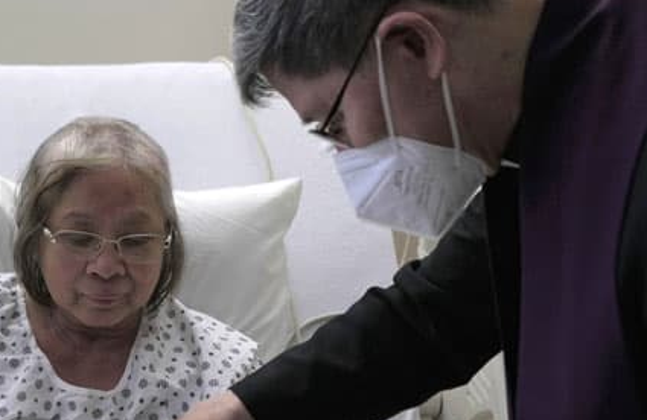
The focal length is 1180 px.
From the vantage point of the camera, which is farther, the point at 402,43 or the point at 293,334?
the point at 293,334

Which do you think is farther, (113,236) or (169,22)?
(169,22)

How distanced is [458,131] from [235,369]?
83 centimetres

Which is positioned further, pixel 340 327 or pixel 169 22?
pixel 169 22

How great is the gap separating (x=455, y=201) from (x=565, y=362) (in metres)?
0.29

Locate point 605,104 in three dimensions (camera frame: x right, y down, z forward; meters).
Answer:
(0.26, -0.10, 1.08)

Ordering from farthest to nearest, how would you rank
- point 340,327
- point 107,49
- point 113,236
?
point 107,49 > point 113,236 > point 340,327

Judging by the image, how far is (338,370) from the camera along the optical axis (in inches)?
58.7

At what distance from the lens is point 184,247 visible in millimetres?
2080

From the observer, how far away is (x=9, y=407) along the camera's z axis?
5.82ft

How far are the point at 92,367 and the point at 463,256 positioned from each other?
2.25ft

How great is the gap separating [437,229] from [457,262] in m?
0.15

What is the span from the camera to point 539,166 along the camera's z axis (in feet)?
3.71

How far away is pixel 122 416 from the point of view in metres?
1.80

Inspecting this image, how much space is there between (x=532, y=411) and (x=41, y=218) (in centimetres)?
99

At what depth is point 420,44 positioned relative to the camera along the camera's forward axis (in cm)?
114

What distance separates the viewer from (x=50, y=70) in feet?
8.18

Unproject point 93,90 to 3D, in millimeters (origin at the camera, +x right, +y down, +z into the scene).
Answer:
(-478, -248, 2460)

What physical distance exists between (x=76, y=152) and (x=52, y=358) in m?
0.33

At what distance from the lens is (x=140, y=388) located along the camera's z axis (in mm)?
1825

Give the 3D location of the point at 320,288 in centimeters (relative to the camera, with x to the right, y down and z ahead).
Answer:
(-1, 16, 234)

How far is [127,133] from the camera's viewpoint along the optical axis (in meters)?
1.94

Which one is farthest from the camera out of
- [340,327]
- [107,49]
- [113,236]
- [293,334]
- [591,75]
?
[107,49]
